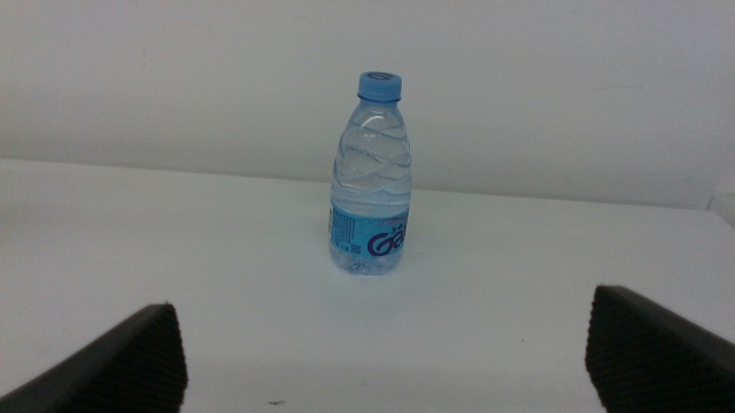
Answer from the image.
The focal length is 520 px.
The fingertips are 17.7 cm off the tabletop.
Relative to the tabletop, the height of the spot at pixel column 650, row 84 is 14.3 cm.
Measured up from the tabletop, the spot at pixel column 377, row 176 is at 10.4 cm.
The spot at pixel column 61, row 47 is 11.8 cm above the tabletop.
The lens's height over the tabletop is 26.0 cm.
